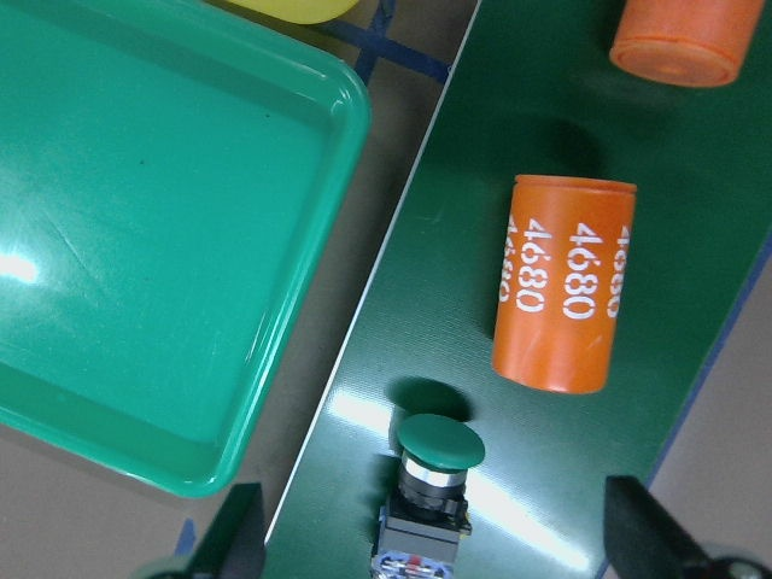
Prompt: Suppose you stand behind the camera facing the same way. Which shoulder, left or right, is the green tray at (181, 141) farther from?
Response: right

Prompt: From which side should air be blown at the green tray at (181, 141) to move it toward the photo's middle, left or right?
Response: left

